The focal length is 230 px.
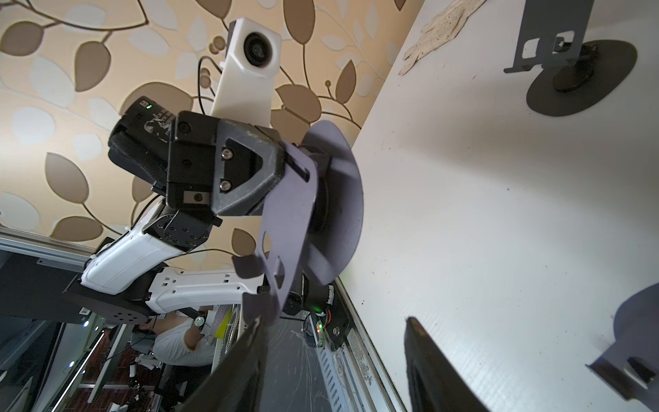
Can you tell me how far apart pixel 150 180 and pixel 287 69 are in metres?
0.50

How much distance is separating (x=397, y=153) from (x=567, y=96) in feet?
0.88

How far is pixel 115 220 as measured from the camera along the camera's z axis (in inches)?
24.58

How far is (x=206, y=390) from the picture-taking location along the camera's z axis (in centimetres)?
6.4

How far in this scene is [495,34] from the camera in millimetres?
375

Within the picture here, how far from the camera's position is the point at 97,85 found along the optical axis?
1.724 feet

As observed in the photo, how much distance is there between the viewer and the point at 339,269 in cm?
11.8

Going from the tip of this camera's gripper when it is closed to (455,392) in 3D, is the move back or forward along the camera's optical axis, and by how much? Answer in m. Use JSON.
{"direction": "back", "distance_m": 0.033}

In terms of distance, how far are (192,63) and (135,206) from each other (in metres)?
0.39

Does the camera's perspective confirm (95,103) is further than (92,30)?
Yes

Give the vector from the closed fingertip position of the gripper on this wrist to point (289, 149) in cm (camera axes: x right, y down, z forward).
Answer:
(-2.5, -7.8, 3.1)

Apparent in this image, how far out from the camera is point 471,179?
12.64 inches

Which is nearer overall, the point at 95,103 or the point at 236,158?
the point at 236,158

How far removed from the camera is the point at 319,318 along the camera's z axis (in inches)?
19.30

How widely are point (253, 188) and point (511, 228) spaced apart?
274mm

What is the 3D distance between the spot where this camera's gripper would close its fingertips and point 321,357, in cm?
43.8

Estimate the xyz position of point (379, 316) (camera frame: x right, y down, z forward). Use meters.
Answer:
(0.074, 0.173, 0.376)

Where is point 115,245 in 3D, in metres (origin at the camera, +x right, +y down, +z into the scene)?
(-0.281, 0.053, 0.295)

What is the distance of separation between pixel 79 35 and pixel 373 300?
0.79 metres

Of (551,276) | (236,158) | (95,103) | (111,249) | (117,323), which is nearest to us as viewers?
(236,158)

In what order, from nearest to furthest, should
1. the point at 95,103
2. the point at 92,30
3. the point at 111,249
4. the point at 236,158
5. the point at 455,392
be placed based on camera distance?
the point at 455,392 → the point at 236,158 → the point at 111,249 → the point at 92,30 → the point at 95,103

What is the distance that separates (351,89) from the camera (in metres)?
0.69

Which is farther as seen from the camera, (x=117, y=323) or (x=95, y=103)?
(x=95, y=103)

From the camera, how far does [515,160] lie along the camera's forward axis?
27.9 cm

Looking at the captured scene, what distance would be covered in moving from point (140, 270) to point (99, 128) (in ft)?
1.52

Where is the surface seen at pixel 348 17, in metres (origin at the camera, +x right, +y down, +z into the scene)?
(0.039, -0.473, 0.634)

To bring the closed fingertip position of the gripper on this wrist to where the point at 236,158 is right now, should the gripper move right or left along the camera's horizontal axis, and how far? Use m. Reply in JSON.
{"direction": "left", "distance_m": 0.074}
